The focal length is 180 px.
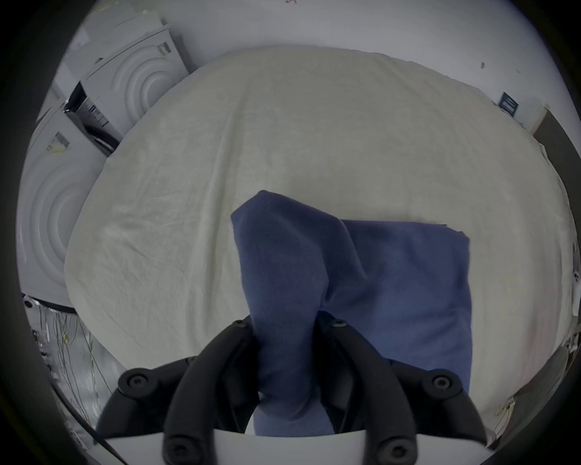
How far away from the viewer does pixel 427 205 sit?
0.18 meters

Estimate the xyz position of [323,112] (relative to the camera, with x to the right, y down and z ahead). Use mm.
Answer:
(56, -199, 254)

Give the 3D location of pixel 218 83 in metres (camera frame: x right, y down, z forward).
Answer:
(-0.200, -0.415, 0.362)

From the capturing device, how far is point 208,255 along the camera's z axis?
18.5cm

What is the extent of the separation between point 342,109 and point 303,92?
98 mm

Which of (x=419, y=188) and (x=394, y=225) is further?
(x=419, y=188)

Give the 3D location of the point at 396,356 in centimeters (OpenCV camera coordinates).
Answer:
(10.3, 12.0, 12.8)

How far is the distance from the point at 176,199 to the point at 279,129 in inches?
7.20

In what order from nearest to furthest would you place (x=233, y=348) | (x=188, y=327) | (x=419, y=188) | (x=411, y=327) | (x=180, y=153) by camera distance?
(x=233, y=348) < (x=411, y=327) < (x=188, y=327) < (x=419, y=188) < (x=180, y=153)

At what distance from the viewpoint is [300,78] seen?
31.7 cm

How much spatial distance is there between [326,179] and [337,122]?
11.8 cm

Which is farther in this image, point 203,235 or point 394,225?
point 203,235

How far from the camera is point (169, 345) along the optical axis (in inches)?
5.94

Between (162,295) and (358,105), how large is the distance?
0.42m

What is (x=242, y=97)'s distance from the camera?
0.984ft

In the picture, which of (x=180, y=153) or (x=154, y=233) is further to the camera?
(x=180, y=153)

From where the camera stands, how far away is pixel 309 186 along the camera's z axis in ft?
0.67

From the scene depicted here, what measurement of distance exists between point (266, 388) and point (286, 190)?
7.48 inches

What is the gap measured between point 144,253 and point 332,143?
0.30 metres

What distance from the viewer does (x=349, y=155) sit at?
0.22 meters

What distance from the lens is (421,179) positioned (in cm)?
19.5

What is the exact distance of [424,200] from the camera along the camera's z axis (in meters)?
0.18

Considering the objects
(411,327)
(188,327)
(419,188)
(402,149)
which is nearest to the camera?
(411,327)
